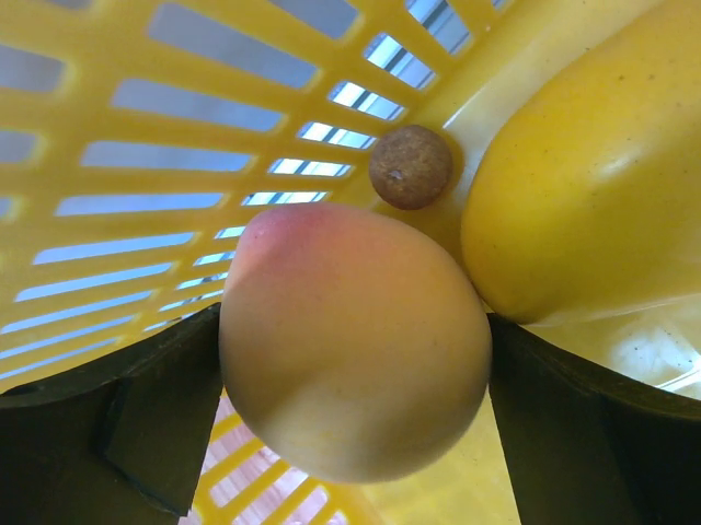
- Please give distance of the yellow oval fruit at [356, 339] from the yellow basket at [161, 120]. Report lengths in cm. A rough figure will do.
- 6 centimeters
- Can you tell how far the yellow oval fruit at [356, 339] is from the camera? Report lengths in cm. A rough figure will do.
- 10 centimeters
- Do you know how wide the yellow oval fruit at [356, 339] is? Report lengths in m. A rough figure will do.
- 0.07 meters
